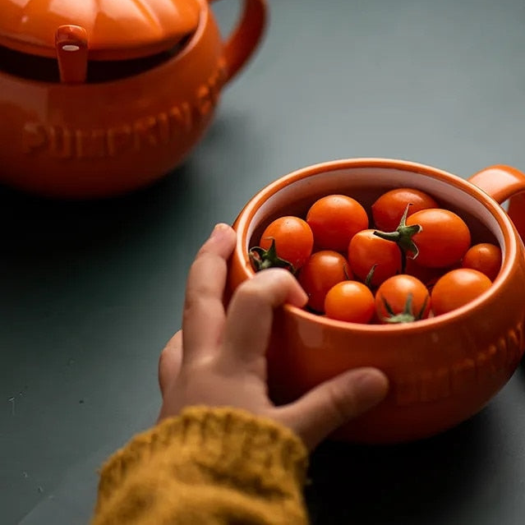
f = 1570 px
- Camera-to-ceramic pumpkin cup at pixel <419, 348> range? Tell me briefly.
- Close to 60.1 cm.
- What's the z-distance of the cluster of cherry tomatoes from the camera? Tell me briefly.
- 64.2 cm or so.
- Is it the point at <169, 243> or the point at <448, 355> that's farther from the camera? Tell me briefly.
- The point at <169, 243>, by depth.
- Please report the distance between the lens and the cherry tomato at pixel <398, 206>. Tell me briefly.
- The depth is 66.5 cm.
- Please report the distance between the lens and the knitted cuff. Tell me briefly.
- Depth: 57.9 cm.
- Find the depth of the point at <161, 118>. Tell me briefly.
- 75.6 cm from the camera.
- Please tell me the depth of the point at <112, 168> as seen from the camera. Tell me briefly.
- 75.9 cm.
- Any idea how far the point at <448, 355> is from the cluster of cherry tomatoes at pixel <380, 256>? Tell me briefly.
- Around 5.6 cm.
